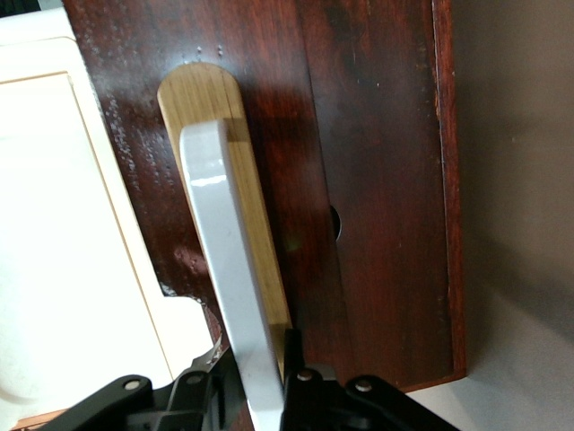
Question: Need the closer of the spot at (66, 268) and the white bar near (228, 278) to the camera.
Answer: The white bar near (228, 278).

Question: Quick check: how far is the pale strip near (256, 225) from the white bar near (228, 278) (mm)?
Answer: 26 millimetres.

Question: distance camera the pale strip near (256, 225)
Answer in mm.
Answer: 134 millimetres.

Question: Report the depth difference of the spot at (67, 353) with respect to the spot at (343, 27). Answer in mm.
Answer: 60 millimetres.

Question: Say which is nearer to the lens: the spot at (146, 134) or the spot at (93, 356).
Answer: The spot at (146, 134).

